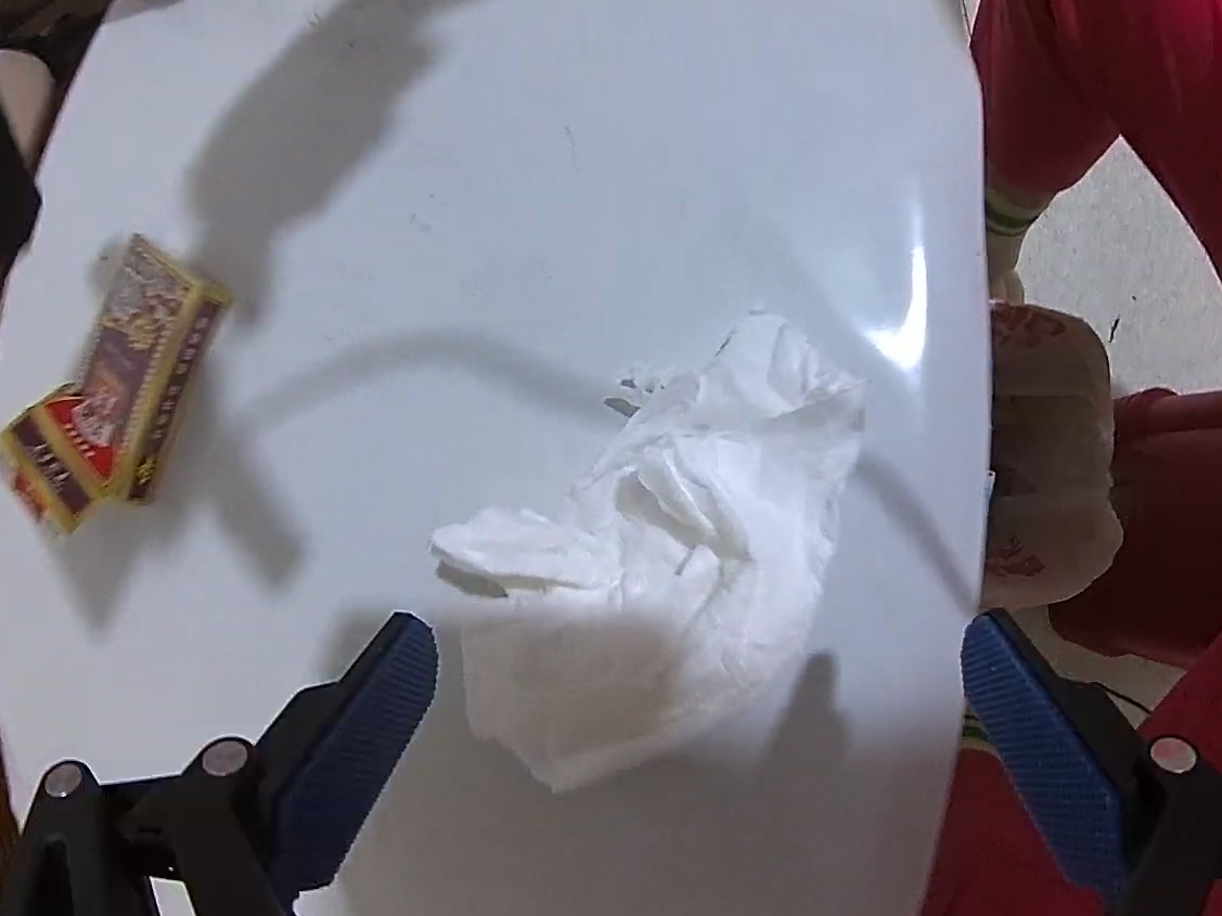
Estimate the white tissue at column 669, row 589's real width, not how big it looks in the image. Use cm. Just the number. 6.7
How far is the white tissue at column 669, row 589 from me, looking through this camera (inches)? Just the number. 5.7
